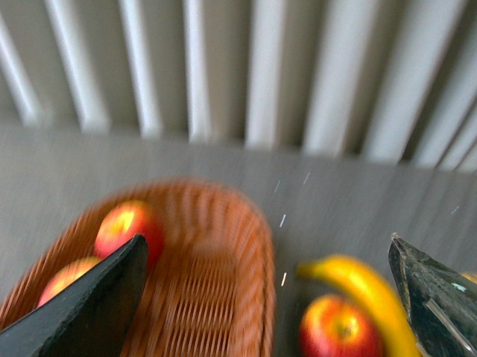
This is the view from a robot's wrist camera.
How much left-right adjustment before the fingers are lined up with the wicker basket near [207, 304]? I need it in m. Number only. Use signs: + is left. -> 0.041
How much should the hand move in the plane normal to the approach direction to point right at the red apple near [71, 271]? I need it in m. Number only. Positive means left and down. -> (0.172, 0.151)
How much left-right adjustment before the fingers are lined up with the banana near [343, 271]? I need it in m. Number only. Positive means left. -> -0.116
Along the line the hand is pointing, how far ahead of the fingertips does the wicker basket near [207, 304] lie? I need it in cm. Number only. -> 13.2
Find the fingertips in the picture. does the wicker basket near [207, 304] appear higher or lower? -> lower
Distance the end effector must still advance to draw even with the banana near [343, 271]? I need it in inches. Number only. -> 6.8
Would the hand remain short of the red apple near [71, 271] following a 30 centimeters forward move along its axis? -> no
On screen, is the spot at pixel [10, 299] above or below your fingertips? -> below
